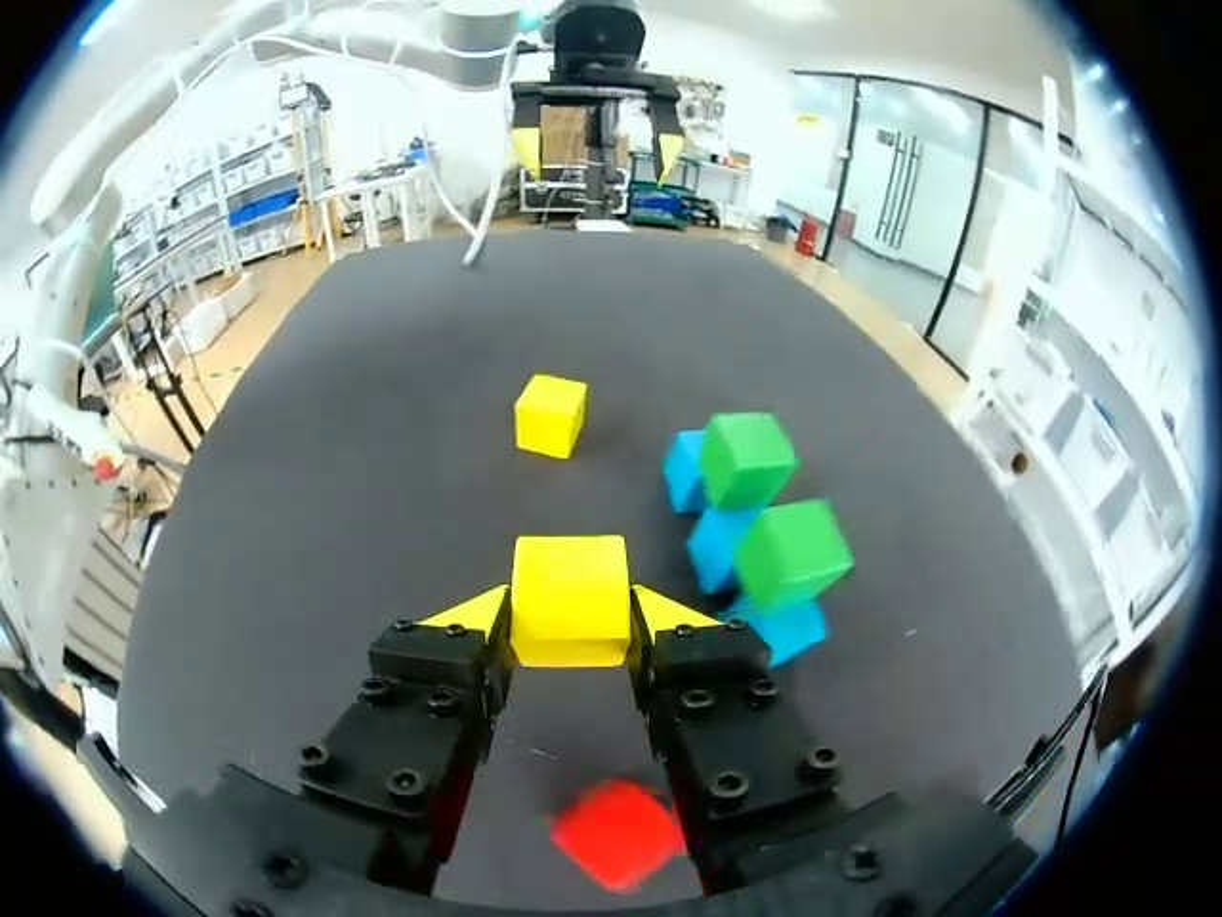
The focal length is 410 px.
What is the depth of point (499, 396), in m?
0.255
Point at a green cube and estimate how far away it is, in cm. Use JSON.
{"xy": [749, 459], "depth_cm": 14.7}
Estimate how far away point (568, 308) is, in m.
0.352
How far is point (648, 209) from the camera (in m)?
3.335
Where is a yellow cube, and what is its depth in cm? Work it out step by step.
Location: (548, 411)
Endpoints: (541, 453), (557, 376)
Span in pixels = sqrt((557 - 541)^2 + (453 - 376)^2) = 79 px
True span ≈ 4.3 cm
Depth = focal length * true span / span in pixels = 410 * 4.3 / 79 = 22.3 cm
